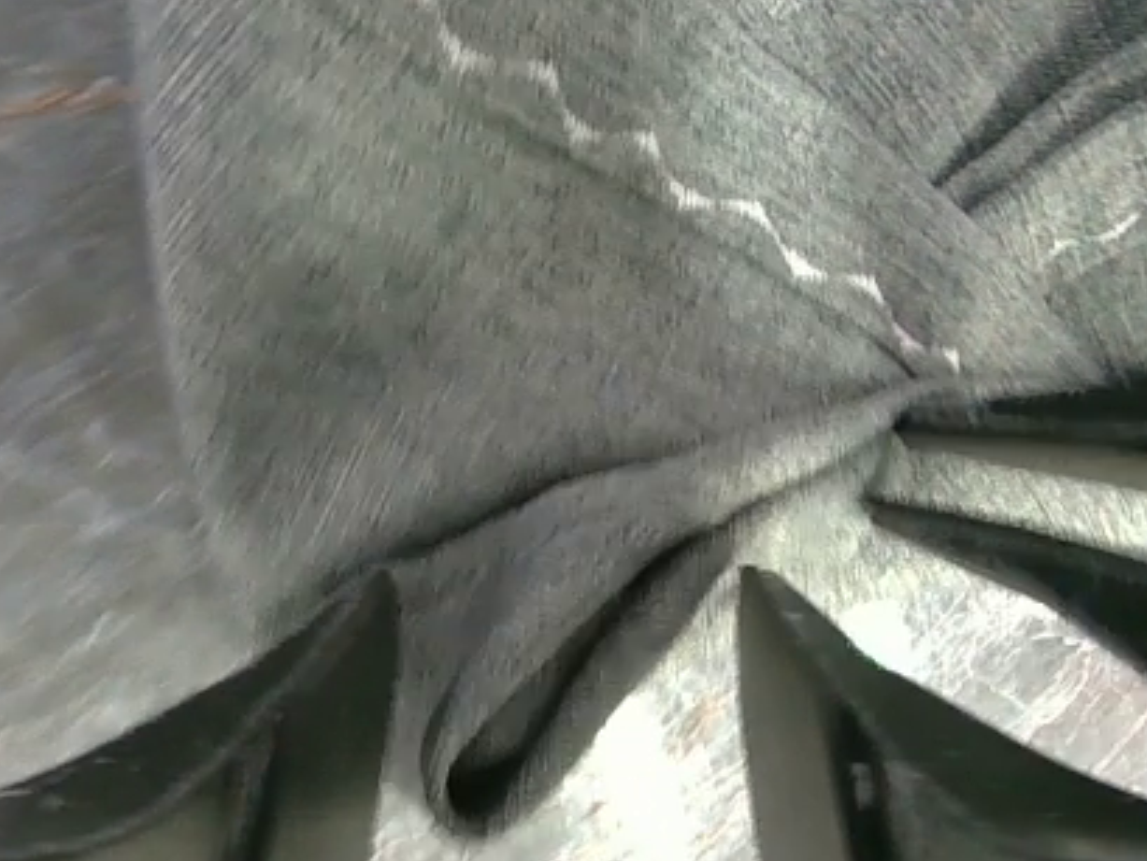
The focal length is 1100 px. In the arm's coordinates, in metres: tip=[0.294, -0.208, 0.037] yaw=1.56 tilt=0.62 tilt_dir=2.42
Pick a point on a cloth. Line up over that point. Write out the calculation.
Cloth: pixel (612, 141)
Spot straight below the gripper: (532, 563)
Error right in the picture: about 0.016 m
Error up in the picture: about 0.057 m
Picture right, in the arm's axes = (cos(yaw), sin(yaw)) = (cos(1.56), sin(1.56)) = (0.011, 1.000)
Picture up, in the arm's axes = (-sin(yaw), cos(yaw)) = (-1.000, 0.011)
Move = error right * picture right + error up * picture up = 0.016 * (0.011, 1.000) + 0.057 * (-1.000, 0.011) = (-0.057, 0.017) m
New position = tip + move = (0.294, -0.208) + (-0.057, 0.017) = (0.237, -0.191) m
Distance to move = sqrt((-0.057)^2 + 0.017^2) = 0.059 m
Lined up to begin with (within 0.02 m)? 0.059 >= 0.02, so no
